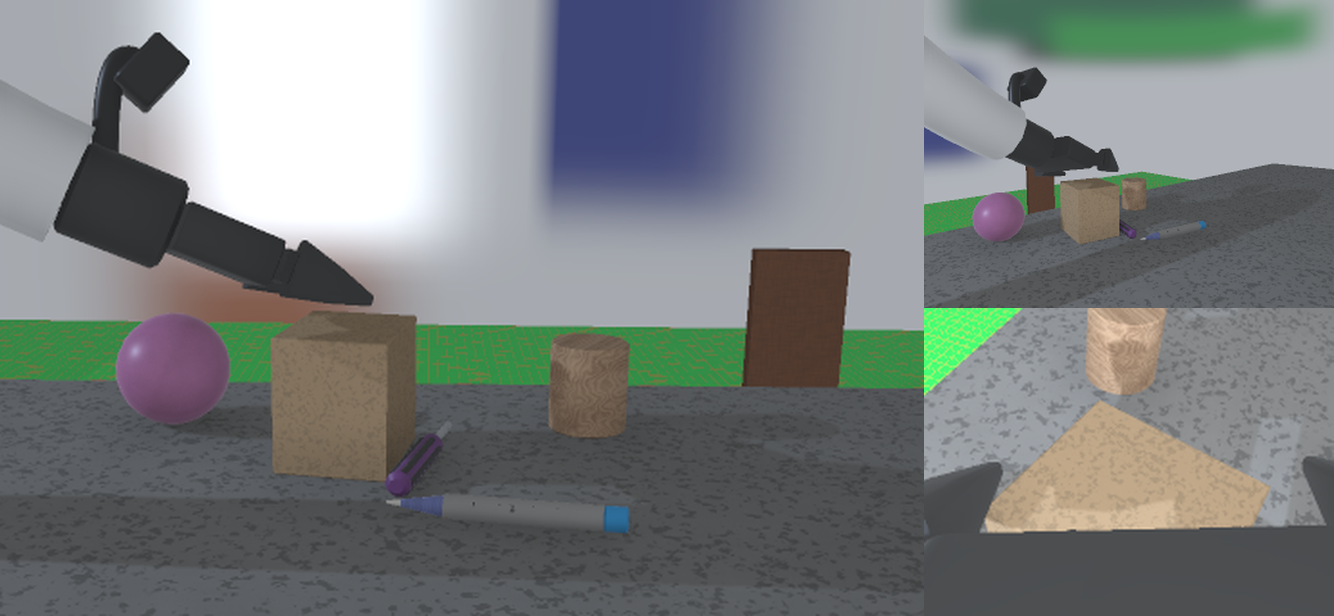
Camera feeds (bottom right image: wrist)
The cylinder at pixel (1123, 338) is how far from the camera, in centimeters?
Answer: around 27.4 centimeters
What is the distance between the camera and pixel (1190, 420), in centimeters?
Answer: around 30.3 centimeters
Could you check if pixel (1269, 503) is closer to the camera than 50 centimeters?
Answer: yes
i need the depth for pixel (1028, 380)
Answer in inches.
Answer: around 12.3 inches
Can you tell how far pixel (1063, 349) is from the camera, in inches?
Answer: around 13.3 inches
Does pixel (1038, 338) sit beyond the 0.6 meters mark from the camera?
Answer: no
